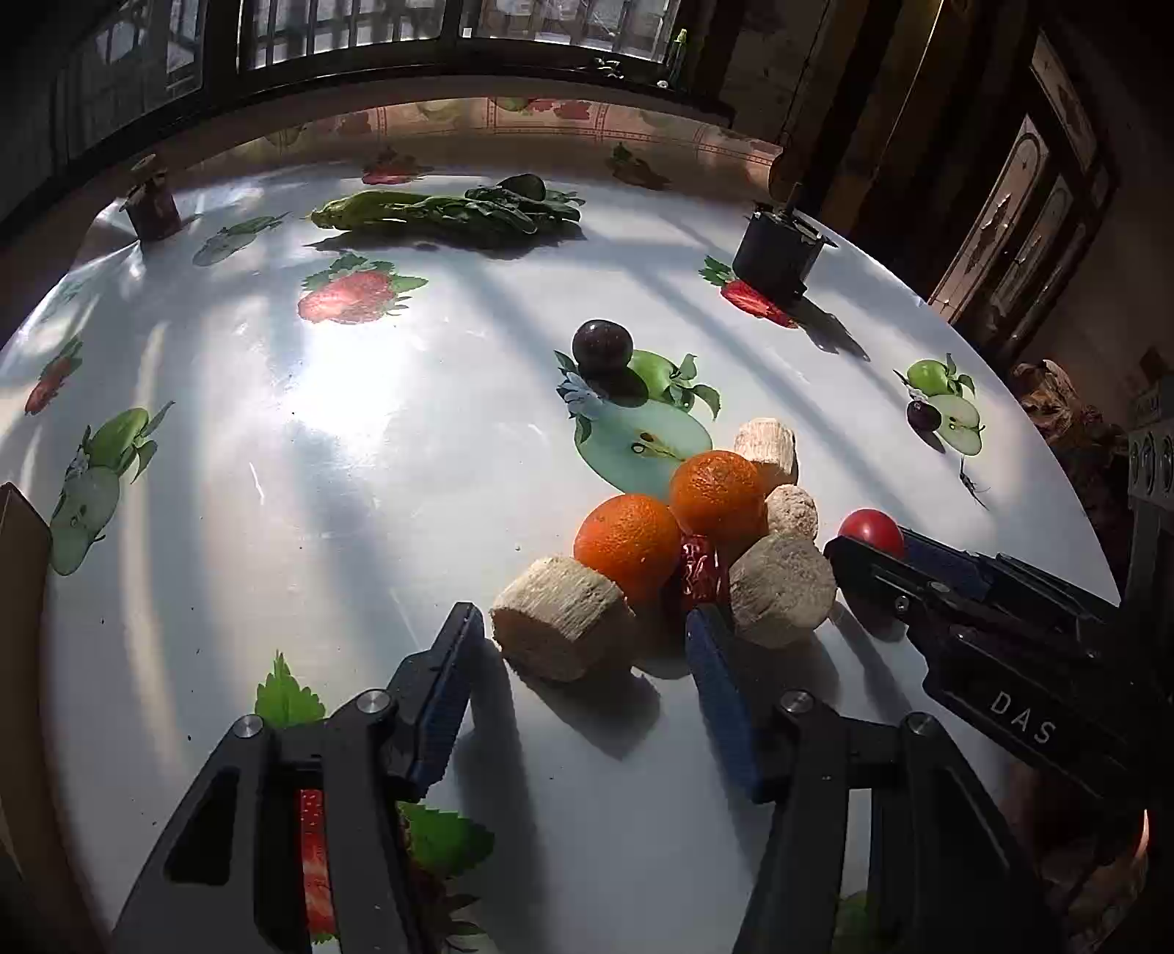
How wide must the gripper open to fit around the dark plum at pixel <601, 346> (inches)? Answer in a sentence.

The dark plum at pixel <601, 346> is approximately 1.0 inches in width.

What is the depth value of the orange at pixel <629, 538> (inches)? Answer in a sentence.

Seen from the camera, the orange at pixel <629, 538> lies at a depth of 4.7 inches.

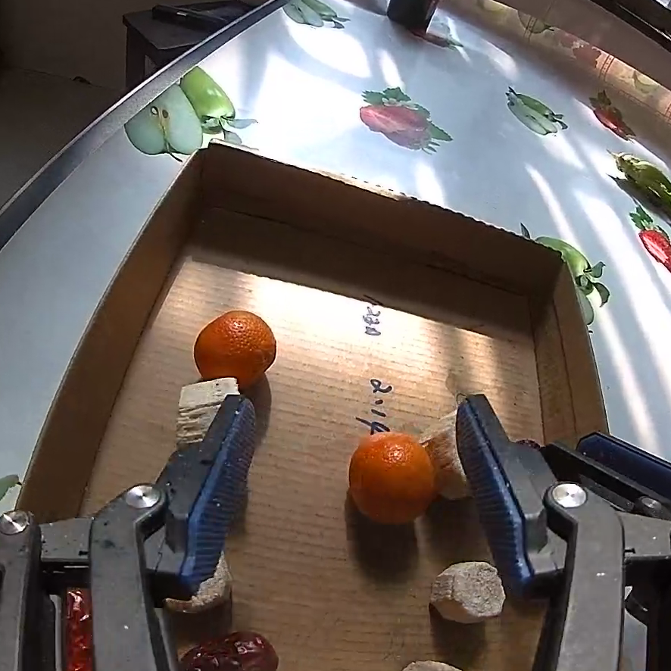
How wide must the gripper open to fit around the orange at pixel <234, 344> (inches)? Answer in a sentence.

The orange at pixel <234, 344> is approximately 1.1 inches in width.

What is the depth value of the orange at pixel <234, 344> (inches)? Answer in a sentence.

Seen from the camera, the orange at pixel <234, 344> lies at a depth of 6.2 inches.

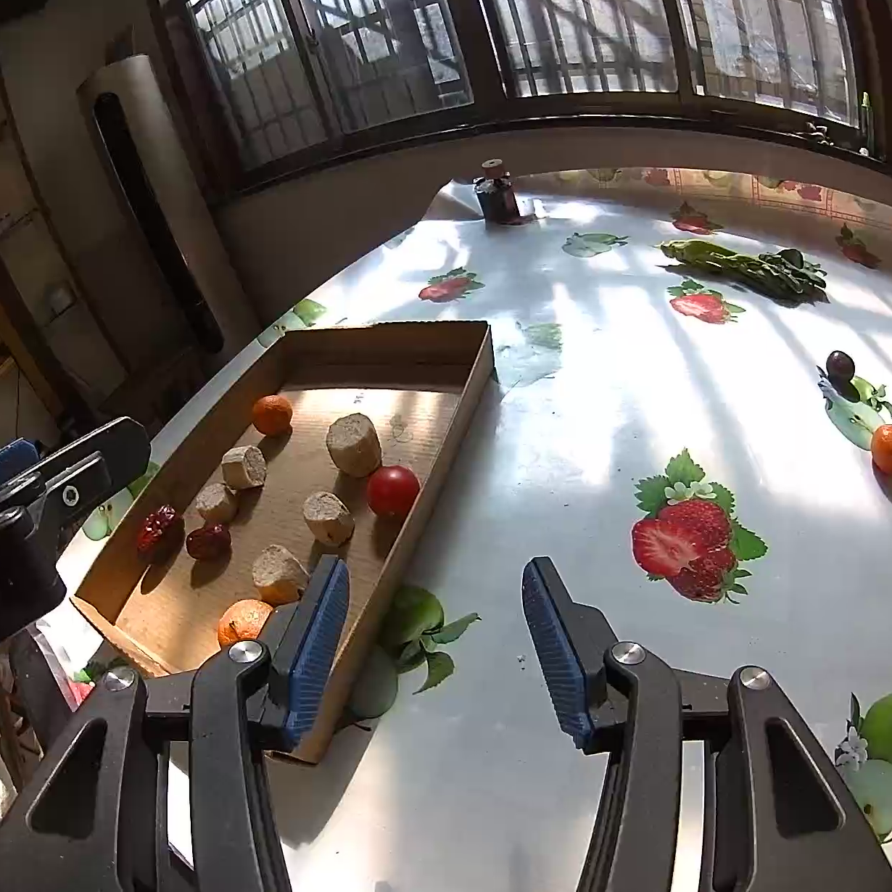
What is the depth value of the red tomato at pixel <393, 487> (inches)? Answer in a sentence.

Seen from the camera, the red tomato at pixel <393, 487> lies at a depth of 9.2 inches.

